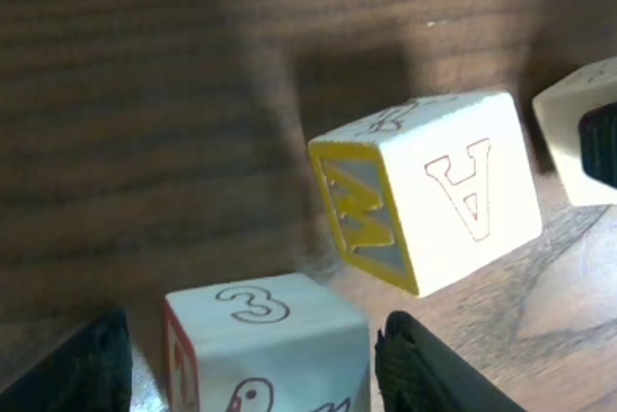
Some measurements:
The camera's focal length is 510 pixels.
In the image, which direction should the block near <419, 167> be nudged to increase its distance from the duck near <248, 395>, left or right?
Right.
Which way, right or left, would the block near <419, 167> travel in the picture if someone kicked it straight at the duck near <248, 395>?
Left.
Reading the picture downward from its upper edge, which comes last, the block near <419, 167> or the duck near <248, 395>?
The duck.
